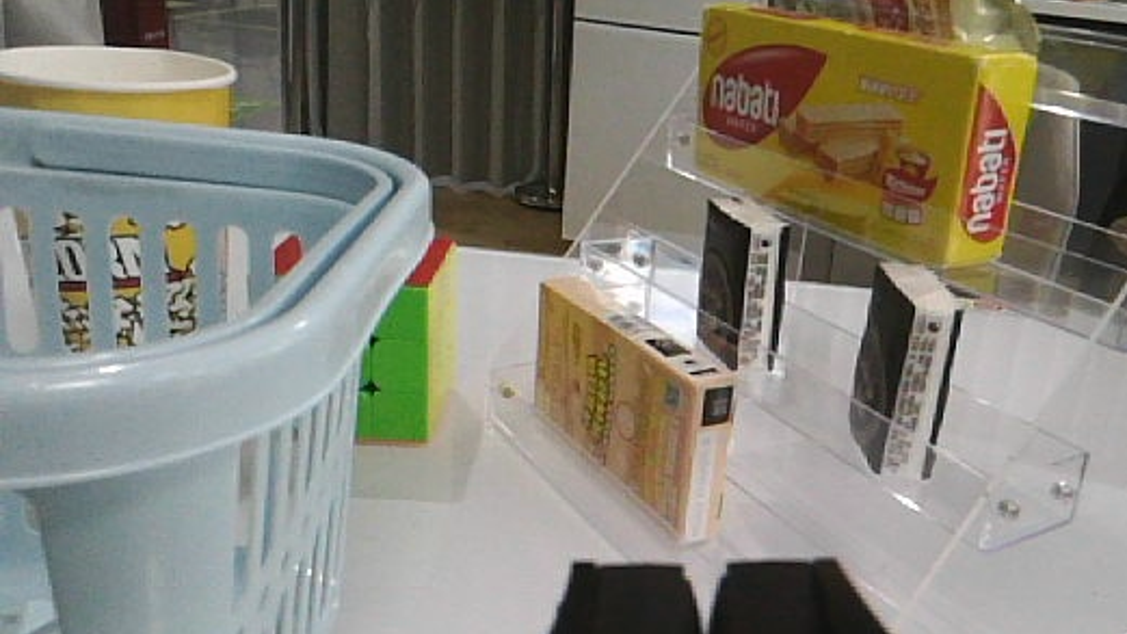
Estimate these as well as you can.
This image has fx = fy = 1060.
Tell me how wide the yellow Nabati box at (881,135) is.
0.093m
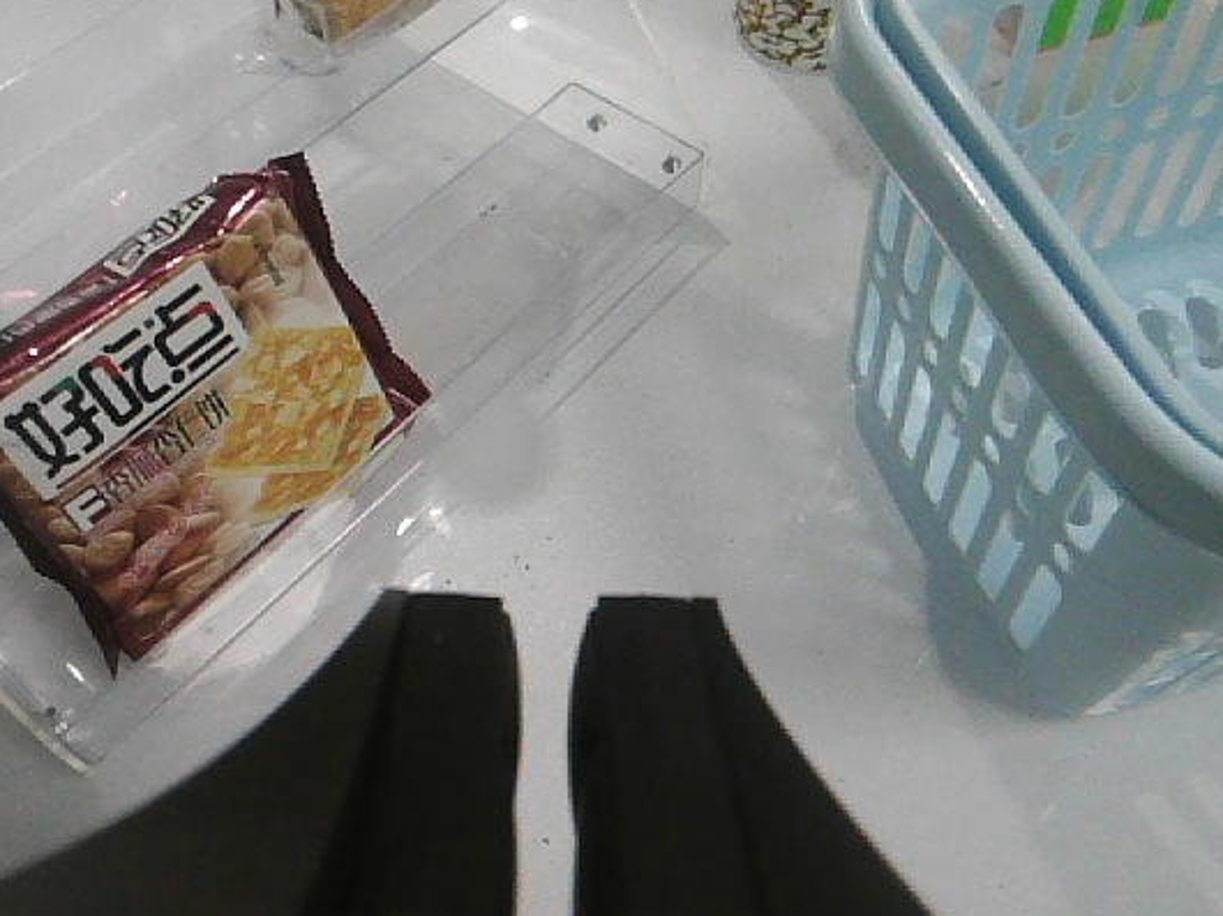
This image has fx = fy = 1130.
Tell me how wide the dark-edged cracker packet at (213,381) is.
0.136m
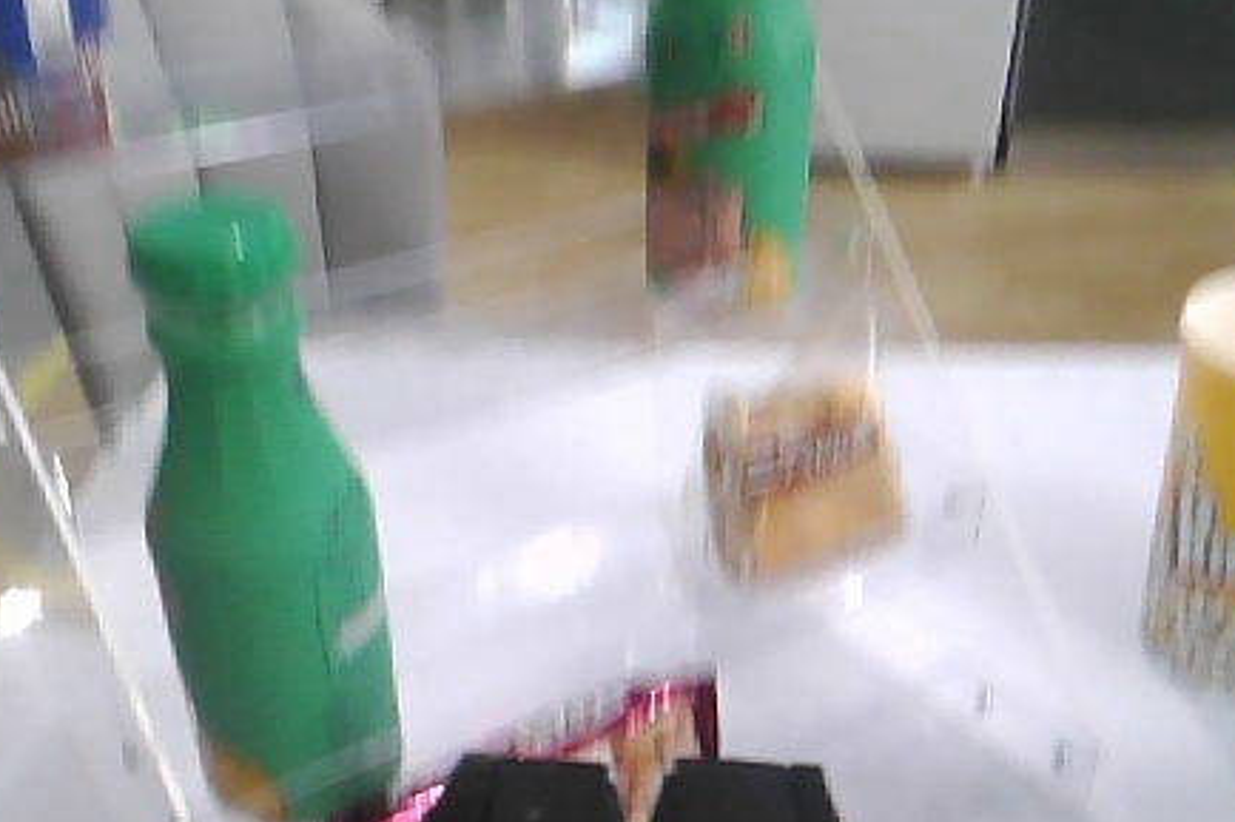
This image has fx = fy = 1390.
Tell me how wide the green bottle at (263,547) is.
0.061m
